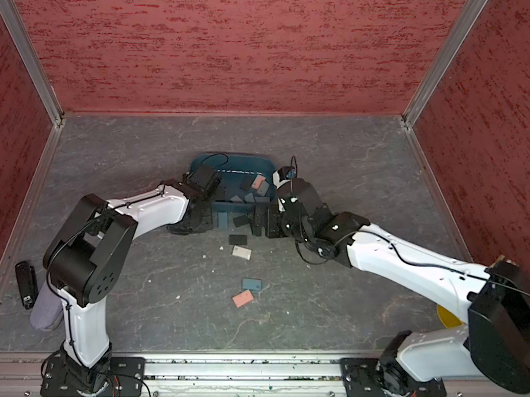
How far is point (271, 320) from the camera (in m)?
0.83
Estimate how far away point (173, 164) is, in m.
1.11
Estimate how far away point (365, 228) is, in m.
0.59
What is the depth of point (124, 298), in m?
0.86
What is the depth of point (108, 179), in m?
1.08
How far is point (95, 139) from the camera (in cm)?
117.3
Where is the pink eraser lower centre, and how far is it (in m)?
(245, 297), 0.854 m
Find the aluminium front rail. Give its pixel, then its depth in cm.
(171, 380), 76.6 cm
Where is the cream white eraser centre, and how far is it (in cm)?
(240, 251), 93.0 cm
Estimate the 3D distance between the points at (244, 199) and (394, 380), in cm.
51.3
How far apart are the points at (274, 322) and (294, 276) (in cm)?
11.8
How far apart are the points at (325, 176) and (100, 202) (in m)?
0.73
